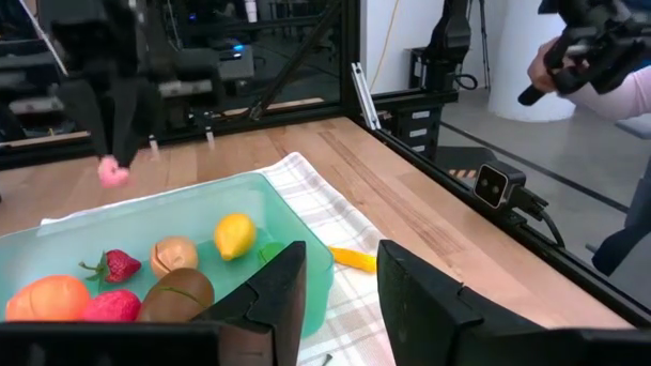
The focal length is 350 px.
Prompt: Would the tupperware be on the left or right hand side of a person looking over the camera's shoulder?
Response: left

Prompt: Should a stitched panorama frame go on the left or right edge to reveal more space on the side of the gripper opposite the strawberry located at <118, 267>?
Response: right

